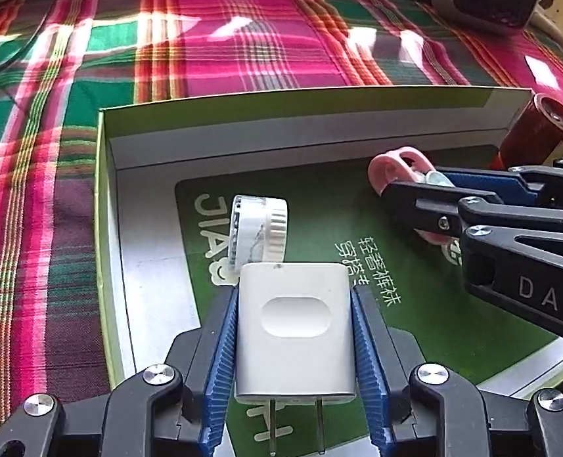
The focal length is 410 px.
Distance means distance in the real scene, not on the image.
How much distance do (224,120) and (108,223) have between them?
0.218 feet

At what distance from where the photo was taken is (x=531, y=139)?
0.164 metres

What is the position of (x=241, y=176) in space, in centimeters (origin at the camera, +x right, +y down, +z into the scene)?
(-1.8, -2.3, 17.8)

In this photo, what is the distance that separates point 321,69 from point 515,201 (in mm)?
152

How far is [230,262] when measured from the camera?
145mm

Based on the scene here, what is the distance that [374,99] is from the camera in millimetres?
181

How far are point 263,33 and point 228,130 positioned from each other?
12.7 cm

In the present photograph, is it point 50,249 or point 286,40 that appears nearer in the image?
point 50,249

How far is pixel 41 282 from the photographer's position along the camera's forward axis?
0.448 feet

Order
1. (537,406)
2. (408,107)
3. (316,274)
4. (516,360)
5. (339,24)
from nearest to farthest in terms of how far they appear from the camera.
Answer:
1. (537,406)
2. (316,274)
3. (516,360)
4. (408,107)
5. (339,24)

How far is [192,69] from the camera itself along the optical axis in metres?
0.221

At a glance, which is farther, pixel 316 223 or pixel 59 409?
pixel 316 223

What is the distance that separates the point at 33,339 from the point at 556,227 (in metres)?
0.174

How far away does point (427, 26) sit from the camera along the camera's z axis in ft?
1.054

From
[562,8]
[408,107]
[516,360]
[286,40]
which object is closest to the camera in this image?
[516,360]

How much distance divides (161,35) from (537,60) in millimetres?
365

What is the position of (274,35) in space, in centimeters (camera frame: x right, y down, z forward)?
(-0.5, -13.3, 25.7)

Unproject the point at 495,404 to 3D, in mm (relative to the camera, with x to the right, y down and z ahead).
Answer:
(44, 37, 70)

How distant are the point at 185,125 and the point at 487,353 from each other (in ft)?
0.513

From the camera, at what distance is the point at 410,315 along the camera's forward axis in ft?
0.497

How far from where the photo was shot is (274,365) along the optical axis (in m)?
0.102

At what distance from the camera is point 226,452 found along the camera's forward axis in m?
0.113

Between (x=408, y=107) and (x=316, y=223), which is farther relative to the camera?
(x=408, y=107)
